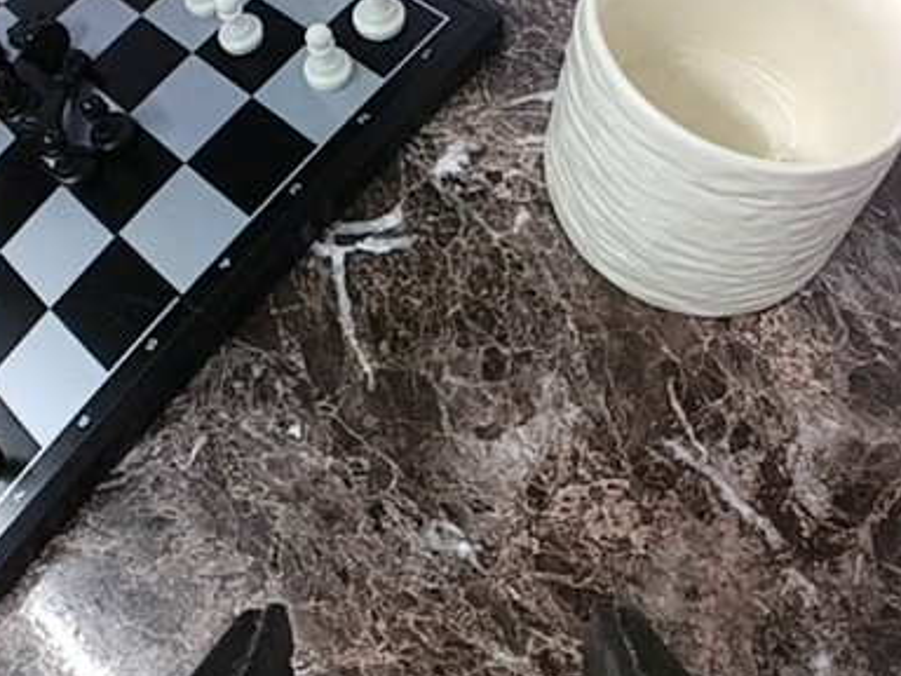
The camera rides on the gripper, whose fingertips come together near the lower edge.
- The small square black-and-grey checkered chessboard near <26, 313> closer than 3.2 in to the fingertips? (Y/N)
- N
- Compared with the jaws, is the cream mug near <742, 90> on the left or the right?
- Horizontally, the cream mug near <742, 90> is offset from the gripper to the right.
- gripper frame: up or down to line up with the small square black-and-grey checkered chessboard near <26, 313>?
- For pointing at the small square black-and-grey checkered chessboard near <26, 313>, the required vertical shift in the end effector's frame is down.
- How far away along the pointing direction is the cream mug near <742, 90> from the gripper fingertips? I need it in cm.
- To be level with the cream mug near <742, 90>, the gripper must still advance 17.7 cm.
